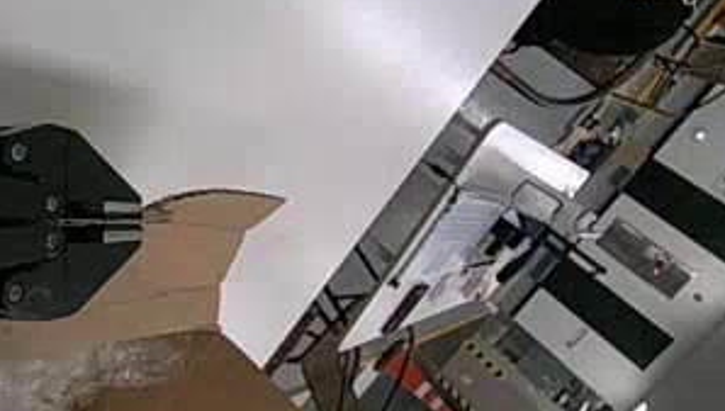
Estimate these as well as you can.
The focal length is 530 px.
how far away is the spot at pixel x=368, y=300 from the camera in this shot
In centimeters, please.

109.1 centimeters.

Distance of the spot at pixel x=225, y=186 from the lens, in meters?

0.366 meters.

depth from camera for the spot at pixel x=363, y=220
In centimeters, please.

53.8 centimeters.

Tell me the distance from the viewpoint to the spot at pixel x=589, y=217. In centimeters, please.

131.9 centimeters.

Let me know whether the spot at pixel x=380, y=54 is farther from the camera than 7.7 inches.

Yep.

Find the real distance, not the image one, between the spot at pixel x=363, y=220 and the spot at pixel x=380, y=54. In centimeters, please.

19.4 centimeters.

